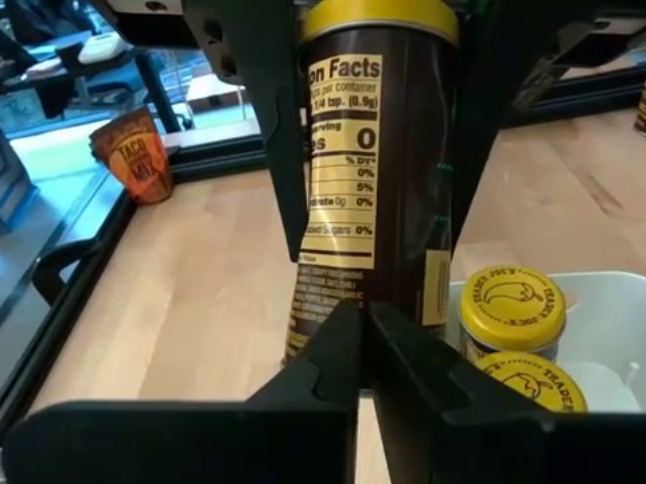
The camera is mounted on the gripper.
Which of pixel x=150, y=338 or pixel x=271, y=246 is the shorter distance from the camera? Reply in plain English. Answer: Pixel x=150, y=338 sits closer.
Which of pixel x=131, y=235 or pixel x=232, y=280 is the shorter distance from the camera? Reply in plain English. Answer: Pixel x=232, y=280 sits closer.
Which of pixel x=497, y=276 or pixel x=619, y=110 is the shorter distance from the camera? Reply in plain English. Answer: Pixel x=497, y=276 sits closer.
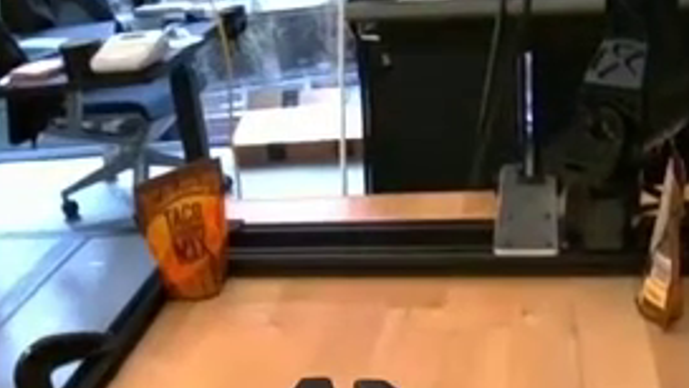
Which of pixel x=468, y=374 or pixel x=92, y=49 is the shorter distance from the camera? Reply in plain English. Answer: Pixel x=468, y=374 sits closer.
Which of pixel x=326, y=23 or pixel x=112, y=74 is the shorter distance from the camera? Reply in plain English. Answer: Pixel x=112, y=74 sits closer.
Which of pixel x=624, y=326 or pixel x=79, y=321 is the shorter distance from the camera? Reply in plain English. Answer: Pixel x=624, y=326 sits closer.
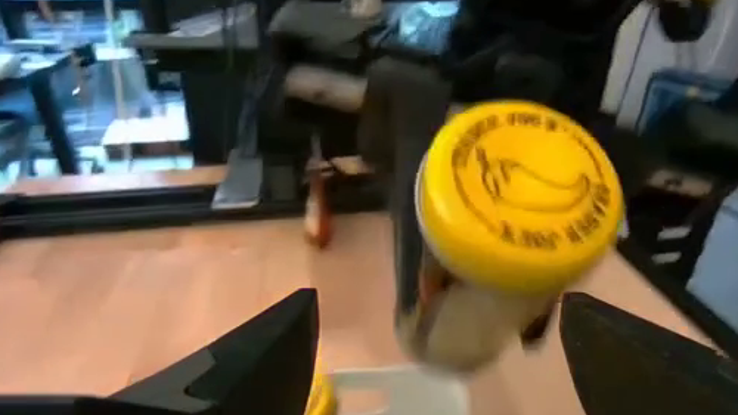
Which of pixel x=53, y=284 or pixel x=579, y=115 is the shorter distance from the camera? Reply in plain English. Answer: Pixel x=579, y=115 sits closer.
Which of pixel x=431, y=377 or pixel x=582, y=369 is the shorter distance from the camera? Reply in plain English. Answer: Pixel x=582, y=369 sits closer.
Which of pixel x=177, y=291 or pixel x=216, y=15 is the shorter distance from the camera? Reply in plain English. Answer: Pixel x=177, y=291 sits closer.
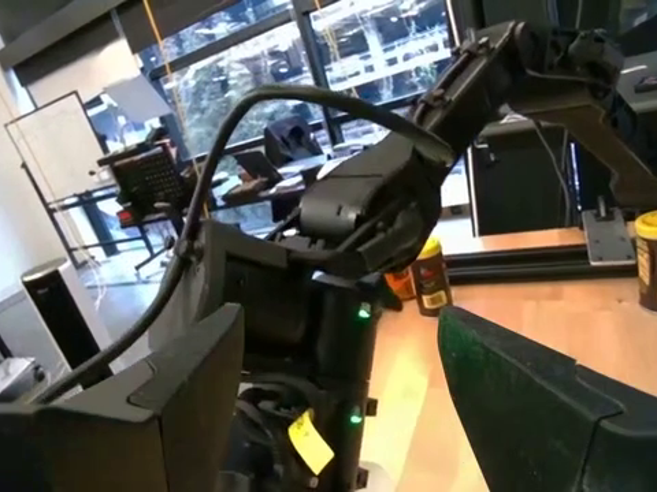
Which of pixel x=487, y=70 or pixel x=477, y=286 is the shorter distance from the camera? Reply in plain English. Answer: Pixel x=487, y=70 sits closer.
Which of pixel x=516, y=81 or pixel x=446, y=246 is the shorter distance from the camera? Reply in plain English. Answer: Pixel x=516, y=81 sits closer.
